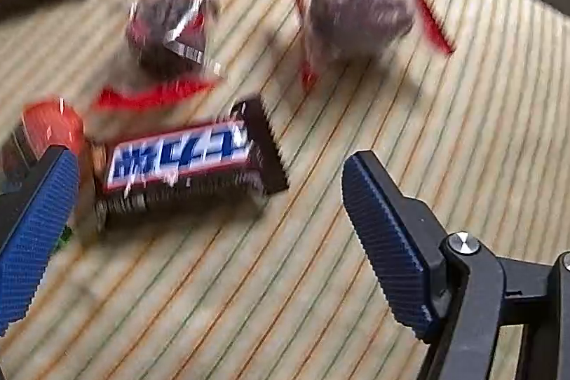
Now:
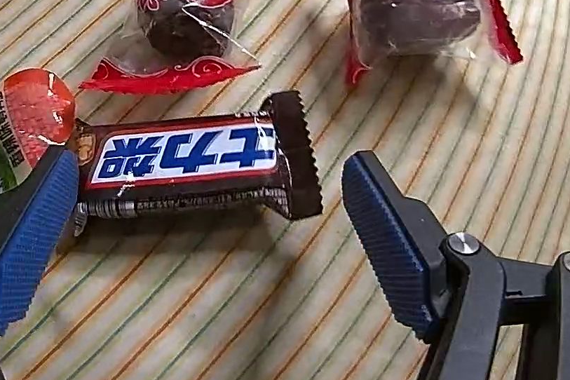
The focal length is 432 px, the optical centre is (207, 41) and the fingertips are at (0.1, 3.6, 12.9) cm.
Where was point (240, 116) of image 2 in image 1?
[218, 119]
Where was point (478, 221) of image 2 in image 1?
[426, 192]
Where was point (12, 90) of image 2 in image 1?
[30, 117]
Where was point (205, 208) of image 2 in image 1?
[198, 195]
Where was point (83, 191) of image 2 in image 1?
[100, 193]
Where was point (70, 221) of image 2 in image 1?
[88, 219]
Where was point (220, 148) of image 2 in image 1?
[204, 146]
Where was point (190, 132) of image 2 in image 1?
[180, 136]
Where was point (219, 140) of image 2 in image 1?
[203, 140]
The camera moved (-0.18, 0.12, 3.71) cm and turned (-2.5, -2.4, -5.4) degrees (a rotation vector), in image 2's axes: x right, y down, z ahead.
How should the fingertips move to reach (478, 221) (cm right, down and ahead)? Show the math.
Match in image 1: (426, 192)
Lens distortion: too large to triangulate
Depth ≈ 12.4 cm
Right of the camera ≈ 9.8 cm
Down from the camera ≈ 6.5 cm
From the fingertips = (right, down, depth) − fingertips = (9.8, 6.5, 12.4) − (0.1, 3.6, 12.9) = (9.7, 2.9, -0.5) cm
Between the fingers? no
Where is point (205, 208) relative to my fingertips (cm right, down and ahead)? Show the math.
Match in image 1: (198, 195)
Lens distortion: small
Corrected for the turn = (198, 195) rotated by (2.5, 2.4, 5.4) degrees = (203, 173)
Parallax in y = 173 − 208 = -35 px
Pixels from centre = 173 − 41 = 132 px
Depth = (focal length × move down − pixels from centre × move ahead) / parallax = (432 × 0.12 − 132 × 3.71) / (-35) = (51.84 − 489.72) / (-35) = -437.88 / (-35) = 12.5 cm
Right of the camera ≈ 0.0 cm
Down from the camera ≈ 5.1 cm
From the fingertips = (right, down, depth) − fingertips = (0.0, 5.1, 12.5) − (0.1, 3.6, 12.9) = (-0.1, 1.5, -0.4) cm
Between the fingers? maybe
